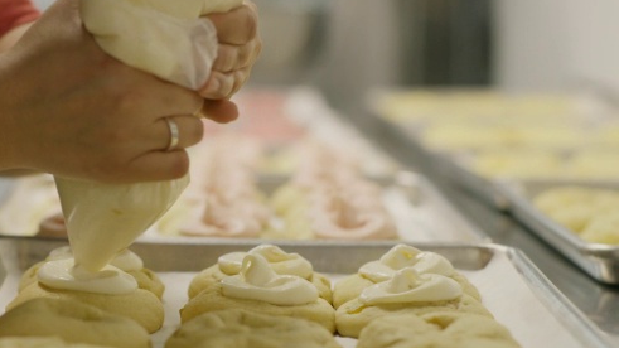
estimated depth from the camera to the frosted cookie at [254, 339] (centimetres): 67.3
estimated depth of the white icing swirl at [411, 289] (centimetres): 72.8
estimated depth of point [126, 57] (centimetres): 65.3
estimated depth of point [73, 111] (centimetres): 64.7
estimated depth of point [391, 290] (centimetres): 73.1
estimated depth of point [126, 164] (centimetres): 66.0
